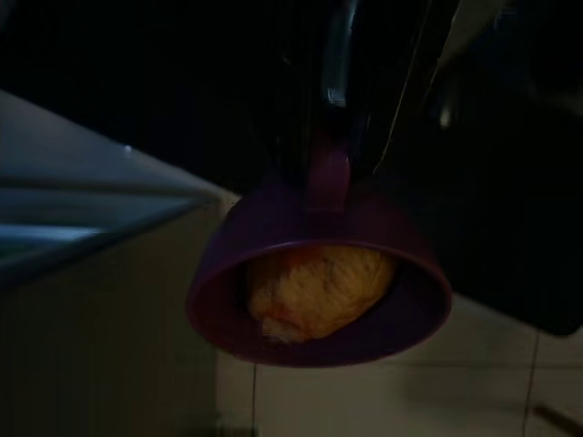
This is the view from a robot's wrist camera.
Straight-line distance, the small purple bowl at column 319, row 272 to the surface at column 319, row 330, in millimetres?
The distance of the small purple bowl at column 319, row 272 from the surface at column 319, row 330 is about 25mm.
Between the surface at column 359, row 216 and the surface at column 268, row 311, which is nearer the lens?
Depth-wise, of the surface at column 268, row 311 and the surface at column 359, row 216, the nearer is the surface at column 359, row 216.
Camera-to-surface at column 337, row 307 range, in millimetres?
The surface at column 337, row 307 has a depth from the camera of 129mm.
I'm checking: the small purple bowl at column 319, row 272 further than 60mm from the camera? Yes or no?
yes
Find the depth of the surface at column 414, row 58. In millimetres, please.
From the lens, the surface at column 414, row 58 is about 65mm away.
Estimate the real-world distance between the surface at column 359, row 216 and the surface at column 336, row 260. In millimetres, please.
The Euclidean distance from the surface at column 359, row 216 to the surface at column 336, row 260 measures 32mm.
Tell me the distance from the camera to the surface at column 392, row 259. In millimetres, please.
The z-distance from the camera to the surface at column 392, row 259 is 130mm.
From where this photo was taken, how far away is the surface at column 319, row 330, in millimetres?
Measured from the camera, the surface at column 319, row 330 is 136mm away.
